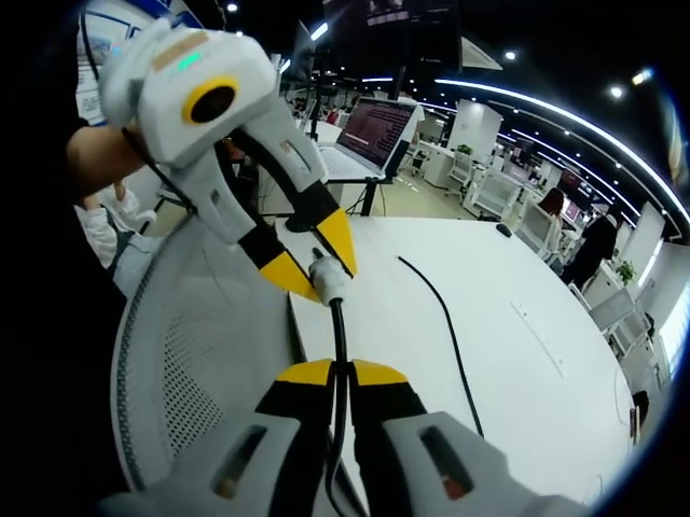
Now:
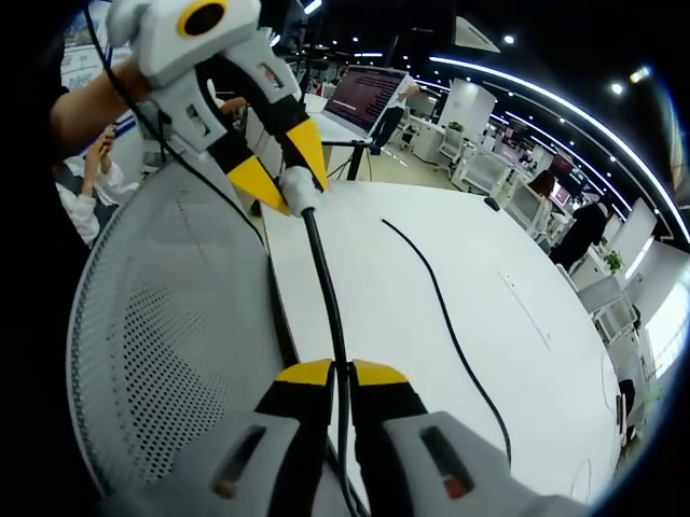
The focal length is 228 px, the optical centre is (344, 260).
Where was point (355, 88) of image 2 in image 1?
[366, 122]
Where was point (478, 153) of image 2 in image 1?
[487, 175]
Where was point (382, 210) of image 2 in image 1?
[397, 247]
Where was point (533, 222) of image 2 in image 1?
[544, 242]
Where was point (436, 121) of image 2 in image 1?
[445, 144]
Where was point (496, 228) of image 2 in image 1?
[508, 257]
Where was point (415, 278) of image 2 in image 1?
[430, 315]
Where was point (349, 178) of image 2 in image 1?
[364, 213]
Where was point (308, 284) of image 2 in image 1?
[328, 326]
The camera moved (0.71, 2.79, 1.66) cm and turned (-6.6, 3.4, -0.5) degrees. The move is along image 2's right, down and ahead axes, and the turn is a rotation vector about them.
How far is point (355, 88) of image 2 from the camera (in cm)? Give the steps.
Match in image 1: (366, 122)
Lens distortion: too large to triangulate
Depth by eye ≈ 61.0 cm
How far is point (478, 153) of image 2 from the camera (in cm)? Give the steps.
Match in image 1: (487, 175)
Lens distortion: too large to triangulate
Depth by eye ≈ 256.6 cm
